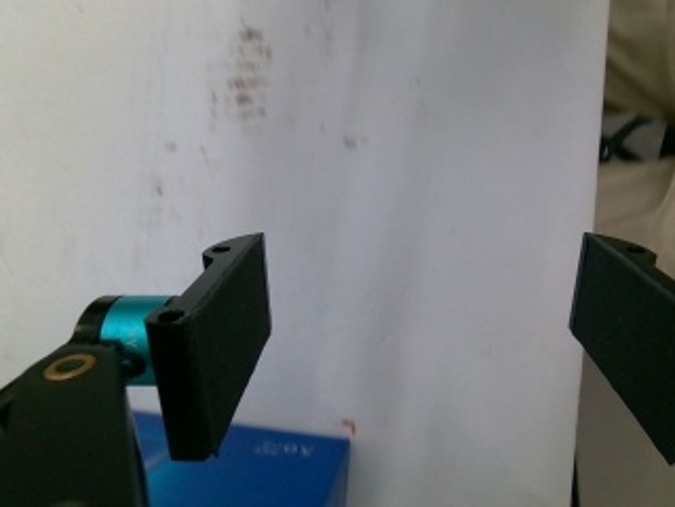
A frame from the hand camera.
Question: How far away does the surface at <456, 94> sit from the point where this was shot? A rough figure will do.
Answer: Depth: 30 centimetres.

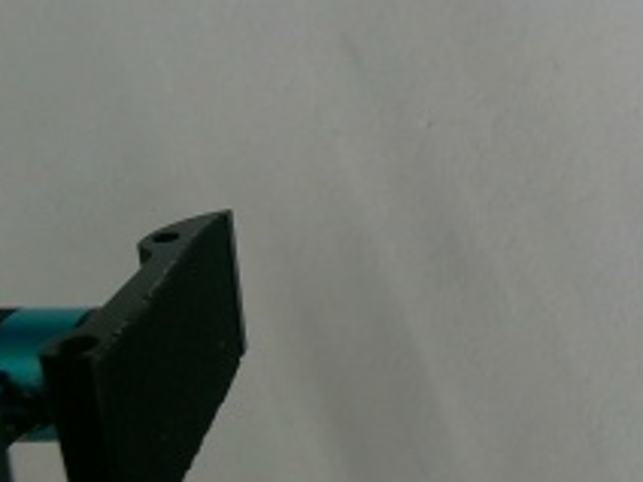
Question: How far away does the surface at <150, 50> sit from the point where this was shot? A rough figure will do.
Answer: Depth: 19 centimetres.

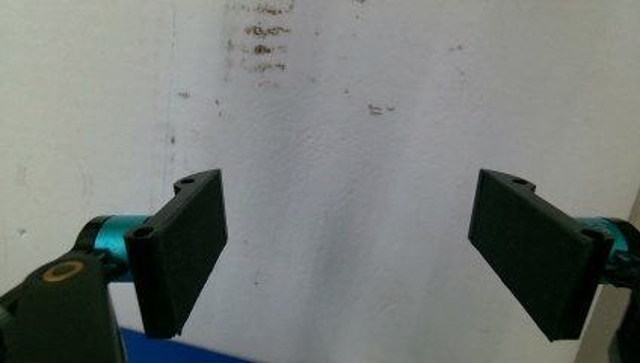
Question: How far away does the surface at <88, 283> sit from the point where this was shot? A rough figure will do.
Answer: Depth: 6 centimetres.

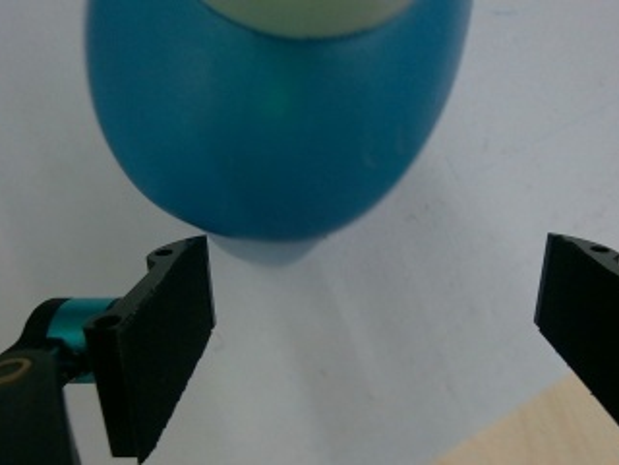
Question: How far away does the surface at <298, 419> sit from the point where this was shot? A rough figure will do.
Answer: Depth: 21 centimetres.

